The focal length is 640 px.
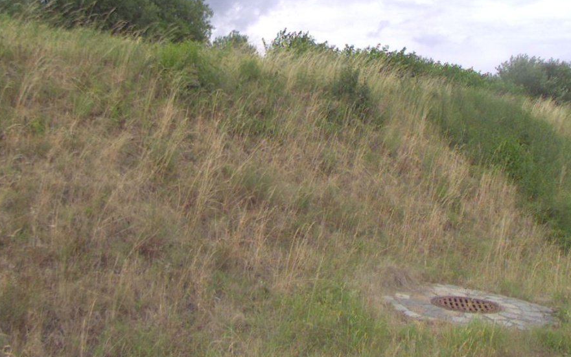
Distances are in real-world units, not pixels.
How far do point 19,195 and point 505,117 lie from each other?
49.5 ft

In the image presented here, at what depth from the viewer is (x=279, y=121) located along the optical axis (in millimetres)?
11381

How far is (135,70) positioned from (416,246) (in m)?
5.18

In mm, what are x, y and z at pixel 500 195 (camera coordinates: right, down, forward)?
(4534, 348, 13768)

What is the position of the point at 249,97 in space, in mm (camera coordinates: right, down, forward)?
(-650, -1390, 11411)

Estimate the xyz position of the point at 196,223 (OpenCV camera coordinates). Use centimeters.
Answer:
(-108, 52, 778)

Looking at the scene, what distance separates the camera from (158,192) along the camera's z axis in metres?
7.99

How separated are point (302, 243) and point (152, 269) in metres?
2.26

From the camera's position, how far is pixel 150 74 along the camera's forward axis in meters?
10.7

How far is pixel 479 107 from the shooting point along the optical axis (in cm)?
1921

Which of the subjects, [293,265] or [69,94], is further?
[69,94]

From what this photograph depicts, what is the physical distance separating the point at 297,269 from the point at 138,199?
2.04 meters

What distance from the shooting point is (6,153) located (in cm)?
715

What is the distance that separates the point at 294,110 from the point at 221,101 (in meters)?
1.64

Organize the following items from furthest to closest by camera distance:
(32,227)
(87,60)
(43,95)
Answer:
(87,60) → (43,95) → (32,227)

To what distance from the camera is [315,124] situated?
39.5 feet

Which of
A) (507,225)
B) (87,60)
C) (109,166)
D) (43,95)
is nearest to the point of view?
(109,166)

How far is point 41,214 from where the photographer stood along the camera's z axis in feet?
21.6

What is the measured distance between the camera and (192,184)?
7.86 m

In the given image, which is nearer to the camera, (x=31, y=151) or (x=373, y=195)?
(x=31, y=151)

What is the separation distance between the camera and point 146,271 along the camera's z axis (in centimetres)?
655

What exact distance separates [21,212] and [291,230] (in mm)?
3358
